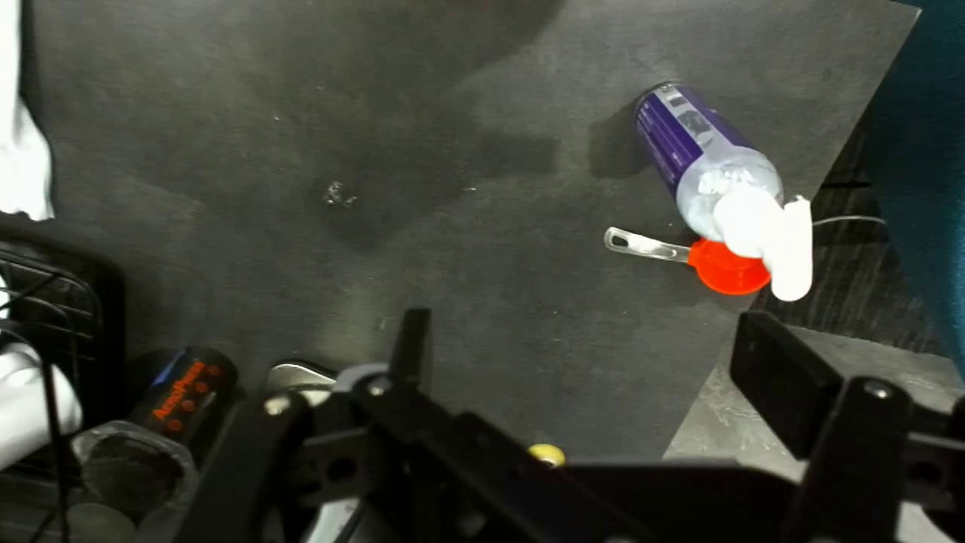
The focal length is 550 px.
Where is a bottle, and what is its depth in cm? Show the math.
Location: (721, 179)
Edges: (693, 229), (762, 153)
Size in the image = √((762 - 693)² + (229 - 153)²) = 103 px
Physical size ≈ 4.5 cm
Depth = focal length × physical size / size in the image = 550 × 4.5 / 103 = 24.0 cm
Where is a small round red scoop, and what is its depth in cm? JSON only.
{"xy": [735, 276], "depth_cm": 41.2}
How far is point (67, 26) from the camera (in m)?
0.390
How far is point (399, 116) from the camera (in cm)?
40.8
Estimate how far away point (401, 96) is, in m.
0.400
